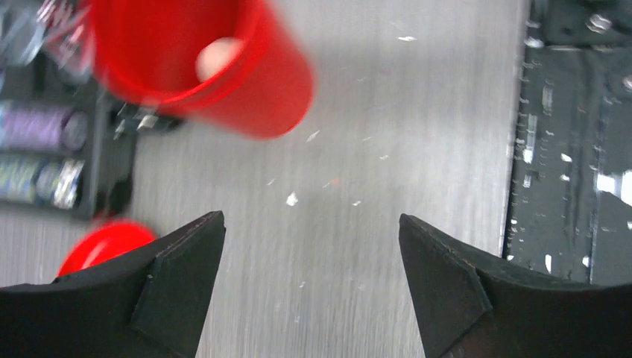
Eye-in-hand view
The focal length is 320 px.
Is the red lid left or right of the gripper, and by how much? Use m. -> 0.20 m left
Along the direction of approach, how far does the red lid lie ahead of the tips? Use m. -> about 0.09 m
